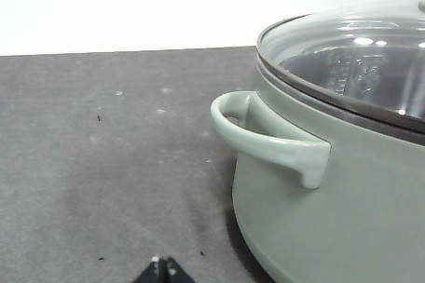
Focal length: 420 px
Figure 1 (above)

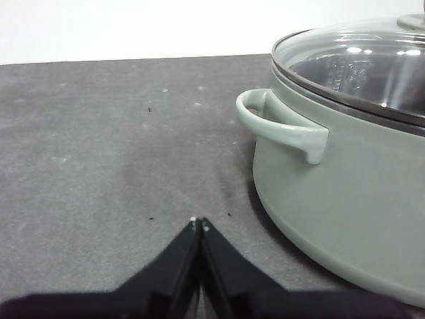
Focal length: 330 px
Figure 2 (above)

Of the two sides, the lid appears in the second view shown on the right.
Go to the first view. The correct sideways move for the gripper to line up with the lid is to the right.
